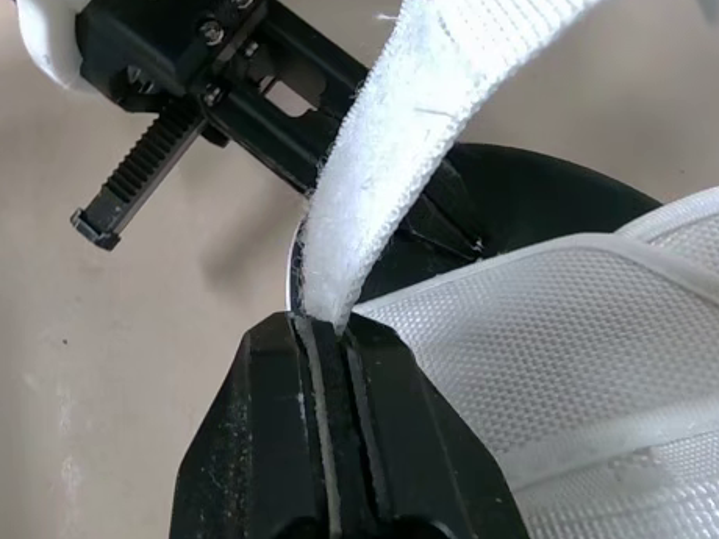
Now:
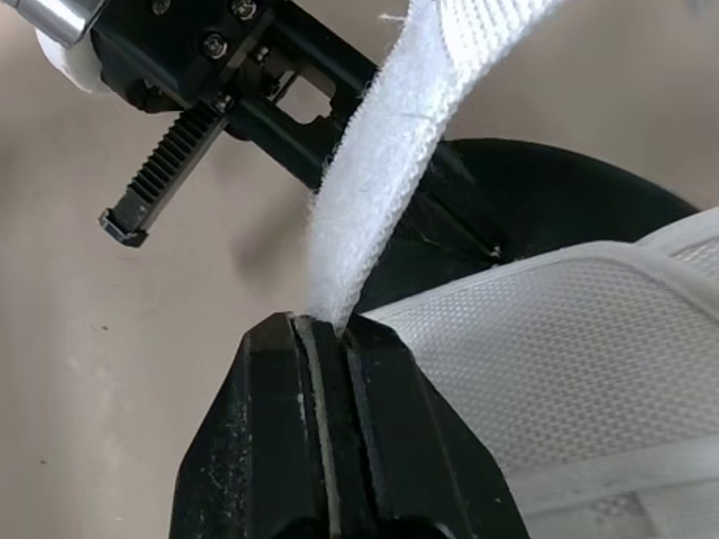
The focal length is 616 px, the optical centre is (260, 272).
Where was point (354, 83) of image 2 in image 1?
[345, 81]
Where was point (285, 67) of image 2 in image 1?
[266, 71]
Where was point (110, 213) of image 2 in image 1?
[82, 213]
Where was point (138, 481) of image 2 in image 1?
[101, 503]
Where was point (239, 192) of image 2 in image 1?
[210, 203]
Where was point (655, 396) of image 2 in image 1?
[654, 359]
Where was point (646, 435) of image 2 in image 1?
[650, 395]
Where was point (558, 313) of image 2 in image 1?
[553, 289]
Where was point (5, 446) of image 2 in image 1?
out of view
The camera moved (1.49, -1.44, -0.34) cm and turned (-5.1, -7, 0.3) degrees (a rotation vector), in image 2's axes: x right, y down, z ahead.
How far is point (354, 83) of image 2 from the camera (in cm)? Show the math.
Same point in image 1: (345, 81)
Lens distortion: small
Corrected for the turn = (345, 81) rotated by (5.1, 7, -0.3) degrees = (426, 13)
Shift in x = 426 - 354 = 72 px
Pixels from centre = 426 - 260 = 166 px
Depth = (focal length × move right - pixels from centre × move ahead) / shift = (616 × 1.49 - 166 × (-0.34)) / 72 = (917.84 - (-56.44)) / 72 = 974.28 / 72 = 13.5 cm
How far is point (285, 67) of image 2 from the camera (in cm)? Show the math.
Same point in image 1: (266, 71)
Lens distortion: small
Corrected for the turn = (266, 71) rotated by (5.1, 7, -0.3) degrees = (342, 6)
Shift in y = 6 - 67 = -61 px
Pixels from centre = 6 - 272 = -266 px
Depth = (focal length × move down - pixels from centre × move ahead) / shift = (616 × (-1.44) - (-266) × (-0.34)) / (-61) = (-887.04 - 90.44) / (-61) = -977.48 / (-61) = 16.0 cm
